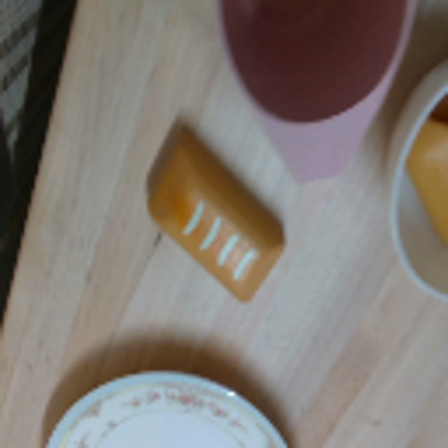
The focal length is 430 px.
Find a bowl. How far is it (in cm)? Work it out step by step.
Position in the image: (148, 411)
Edge pixels: (71, 411), (257, 411)
Span in the image = 257 − 71 = 186 px
True span ≈ 15.7 cm
Depth = focal length × true span / span in the image = 430 × 15.7 / 186 = 36.3 cm
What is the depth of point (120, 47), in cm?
27.8
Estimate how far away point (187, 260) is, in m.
0.34
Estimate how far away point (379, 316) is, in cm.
35.2
